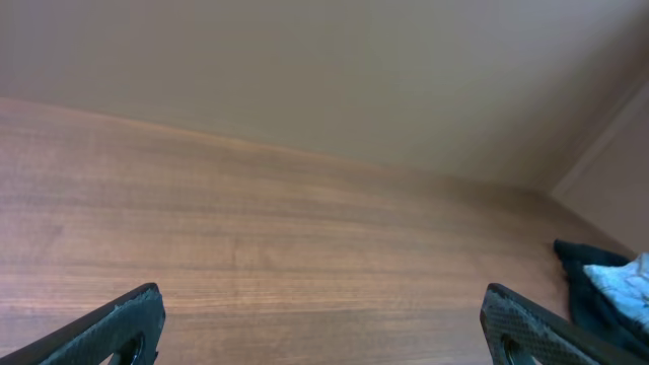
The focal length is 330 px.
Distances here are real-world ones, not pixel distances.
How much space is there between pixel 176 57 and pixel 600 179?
1.036 metres

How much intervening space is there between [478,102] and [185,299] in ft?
2.261

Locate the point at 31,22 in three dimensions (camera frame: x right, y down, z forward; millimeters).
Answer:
(-397, -218, 442)

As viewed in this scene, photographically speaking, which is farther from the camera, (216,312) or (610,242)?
(610,242)

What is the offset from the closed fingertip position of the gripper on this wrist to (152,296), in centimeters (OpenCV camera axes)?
(-4.7, -0.3, -0.5)

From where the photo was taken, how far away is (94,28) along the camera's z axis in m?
0.464

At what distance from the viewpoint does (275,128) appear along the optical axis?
2.039ft

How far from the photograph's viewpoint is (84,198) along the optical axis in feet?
1.161

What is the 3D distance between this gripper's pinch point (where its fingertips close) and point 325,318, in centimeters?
24.7

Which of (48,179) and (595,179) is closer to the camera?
(48,179)

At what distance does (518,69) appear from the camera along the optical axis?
70.1 cm

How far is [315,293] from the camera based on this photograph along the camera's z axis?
1.135 ft

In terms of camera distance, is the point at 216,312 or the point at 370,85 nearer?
the point at 216,312

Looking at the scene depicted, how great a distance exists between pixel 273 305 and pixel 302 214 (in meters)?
0.168

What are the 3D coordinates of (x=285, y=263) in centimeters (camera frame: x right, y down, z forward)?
(-4.5, 8.9, 37.1)

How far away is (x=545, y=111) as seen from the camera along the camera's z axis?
2.585ft

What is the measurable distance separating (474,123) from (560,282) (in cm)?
37.1

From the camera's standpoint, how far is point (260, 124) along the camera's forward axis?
23.99 inches

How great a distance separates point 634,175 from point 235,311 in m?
0.985

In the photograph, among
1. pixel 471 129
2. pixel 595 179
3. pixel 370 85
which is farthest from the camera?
pixel 595 179

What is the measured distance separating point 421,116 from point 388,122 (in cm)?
7.5

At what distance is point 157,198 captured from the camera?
393mm

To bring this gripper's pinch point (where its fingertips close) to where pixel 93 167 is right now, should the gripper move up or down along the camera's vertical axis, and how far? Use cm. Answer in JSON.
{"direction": "up", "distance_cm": 5.3}

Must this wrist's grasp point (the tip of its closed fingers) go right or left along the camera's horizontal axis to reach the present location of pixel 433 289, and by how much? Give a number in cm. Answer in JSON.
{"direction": "right", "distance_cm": 13.8}

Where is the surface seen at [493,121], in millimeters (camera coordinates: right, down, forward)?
(390, -145, 761)

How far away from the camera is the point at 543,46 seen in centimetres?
68.6

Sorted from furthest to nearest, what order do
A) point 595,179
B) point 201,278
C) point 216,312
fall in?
point 595,179
point 201,278
point 216,312
